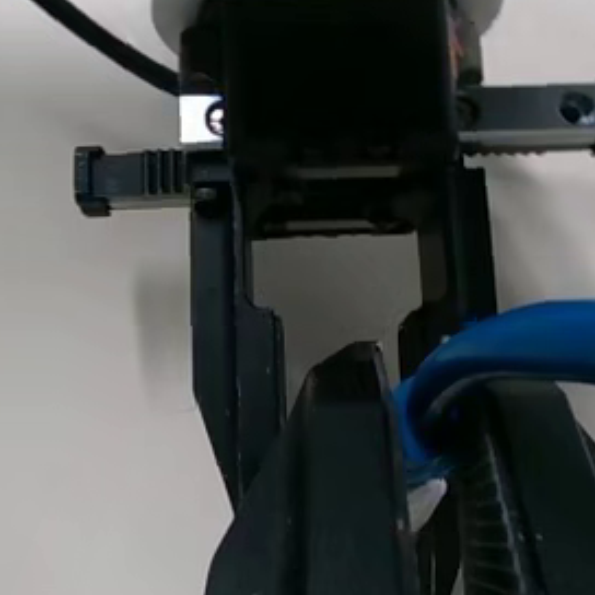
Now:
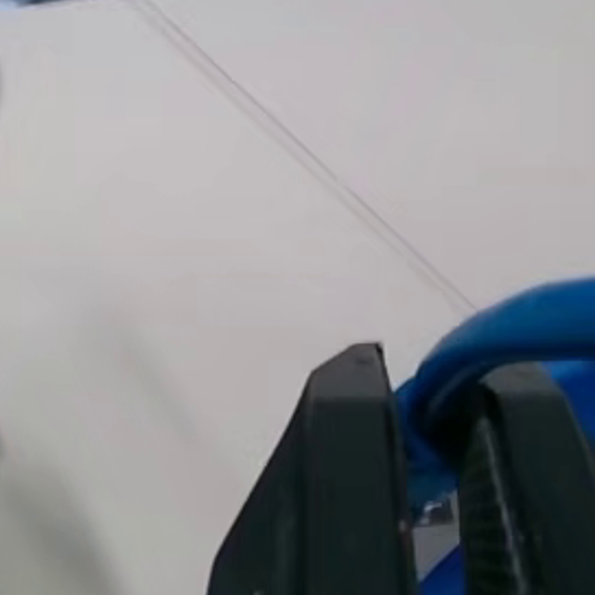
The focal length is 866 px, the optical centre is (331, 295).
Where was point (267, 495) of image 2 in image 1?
on the gripper
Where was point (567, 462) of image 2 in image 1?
on the gripper
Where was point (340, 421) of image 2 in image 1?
on the gripper
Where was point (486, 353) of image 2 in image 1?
on the gripper
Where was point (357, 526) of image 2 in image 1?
on the gripper
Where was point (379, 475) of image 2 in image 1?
on the gripper
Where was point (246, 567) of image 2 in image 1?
on the gripper
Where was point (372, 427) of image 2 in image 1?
on the gripper
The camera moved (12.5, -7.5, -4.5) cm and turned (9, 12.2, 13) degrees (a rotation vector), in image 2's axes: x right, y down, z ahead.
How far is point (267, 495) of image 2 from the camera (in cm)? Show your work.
In image 1: it moves with the camera, so can't triangulate
Depth ≈ 7.2 cm
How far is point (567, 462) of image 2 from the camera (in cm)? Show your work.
In image 1: it moves with the camera, so can't triangulate
Depth ≈ 7.2 cm
